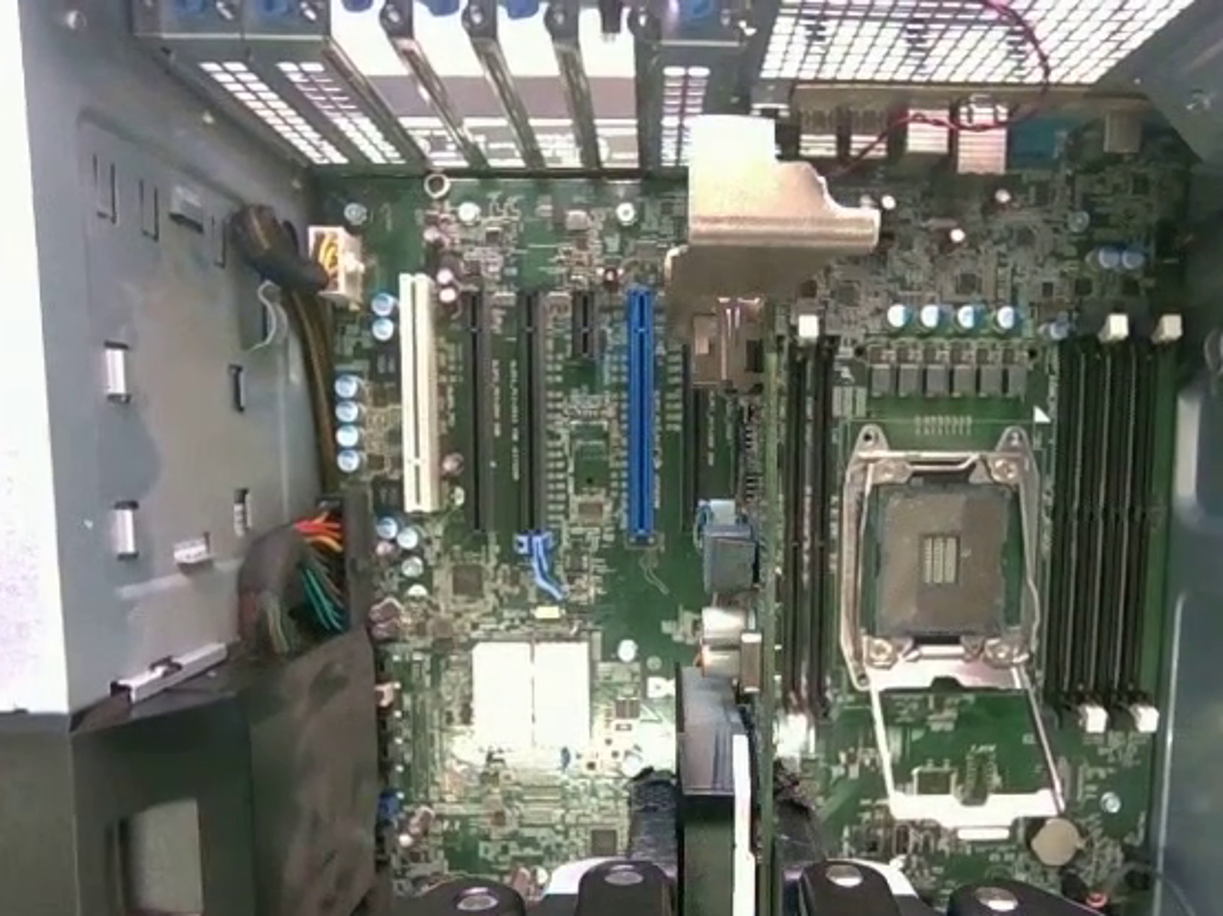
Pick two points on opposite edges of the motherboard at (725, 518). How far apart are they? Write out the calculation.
True size ≈ 30.2 cm
Edges: (378, 528), (1164, 506)
Size in pixels = √((1164 - 378)² + (528 - 506)²) = 786 px
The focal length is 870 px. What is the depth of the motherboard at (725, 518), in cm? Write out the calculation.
Depth = focal length × true size / size in pixels = 870 × 30.2 / 786 = 33.4 cm
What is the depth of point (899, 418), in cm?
33.1
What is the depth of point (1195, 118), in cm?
26.3
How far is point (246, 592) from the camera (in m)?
0.266
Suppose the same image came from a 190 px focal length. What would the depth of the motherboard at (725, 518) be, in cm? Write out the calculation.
Depth = focal length × true size / size in pixels = 190 × 30.2 / 786 = 7.3 cm
